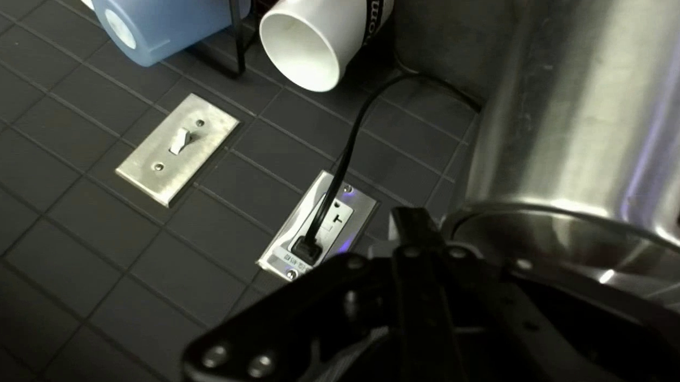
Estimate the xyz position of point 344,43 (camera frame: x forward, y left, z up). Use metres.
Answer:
(0.332, -0.003, 0.124)

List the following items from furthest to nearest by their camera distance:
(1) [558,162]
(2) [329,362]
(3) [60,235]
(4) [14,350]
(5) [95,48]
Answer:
1. (5) [95,48]
2. (3) [60,235]
3. (4) [14,350]
4. (1) [558,162]
5. (2) [329,362]

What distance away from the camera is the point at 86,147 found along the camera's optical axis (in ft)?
1.25

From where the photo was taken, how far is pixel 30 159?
0.37 meters

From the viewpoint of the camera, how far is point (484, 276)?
0.369 ft

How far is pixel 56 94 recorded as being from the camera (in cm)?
40.3

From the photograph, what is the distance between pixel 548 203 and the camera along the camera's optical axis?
0.429ft

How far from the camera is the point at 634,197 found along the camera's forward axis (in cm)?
12.3

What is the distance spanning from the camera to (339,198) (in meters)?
0.38

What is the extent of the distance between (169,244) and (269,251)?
89 mm

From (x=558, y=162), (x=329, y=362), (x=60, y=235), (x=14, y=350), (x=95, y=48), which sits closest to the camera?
(x=329, y=362)

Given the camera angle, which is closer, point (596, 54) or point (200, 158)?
point (596, 54)

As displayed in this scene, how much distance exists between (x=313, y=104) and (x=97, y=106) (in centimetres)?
21.7

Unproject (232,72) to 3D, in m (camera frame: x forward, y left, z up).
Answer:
(0.432, 0.117, 0.129)

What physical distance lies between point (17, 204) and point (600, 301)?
1.431 ft

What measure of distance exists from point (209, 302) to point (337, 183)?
0.497 feet

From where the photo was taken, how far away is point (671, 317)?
97mm

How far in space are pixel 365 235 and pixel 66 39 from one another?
385mm

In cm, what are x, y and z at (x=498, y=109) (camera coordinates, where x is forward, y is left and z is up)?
(16.6, -6.7, 3.4)

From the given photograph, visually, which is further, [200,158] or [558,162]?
[200,158]

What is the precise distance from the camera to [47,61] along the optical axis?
1.369 feet

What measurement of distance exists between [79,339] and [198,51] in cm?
30.3

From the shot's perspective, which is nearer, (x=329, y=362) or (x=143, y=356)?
(x=329, y=362)
